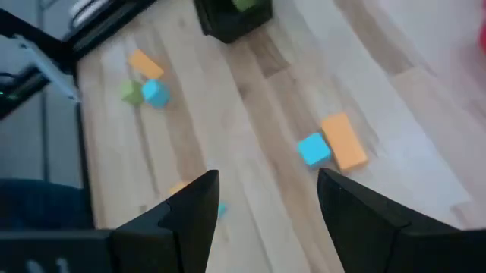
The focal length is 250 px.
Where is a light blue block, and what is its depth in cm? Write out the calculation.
Position in the image: (314, 151)
Edges: (307, 138), (322, 163)
Size in the image = sqrt((322 - 307)^2 + (163 - 138)^2) = 29 px
Physical size: about 3.3 cm
Distance from the camera = focal length * physical size / size in the image = 250 * 3.3 / 29 = 28.4 cm
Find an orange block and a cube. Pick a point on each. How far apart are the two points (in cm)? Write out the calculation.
Orange block: pixel (348, 151), depth: about 26.1 cm
Cube: pixel (132, 97), depth: about 42.6 cm
Offset in the image plane: about 31.9 cm
Depth offset = 42.6 - 26.1 = 16.5 cm
Distance = sqrt(offset in the image plane^2 + depth offset^2) = sqrt(31.9^2 + 16.5^2) = 35.9 cm
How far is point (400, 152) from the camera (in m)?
0.27
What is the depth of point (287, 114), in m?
0.33
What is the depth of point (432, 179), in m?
0.25
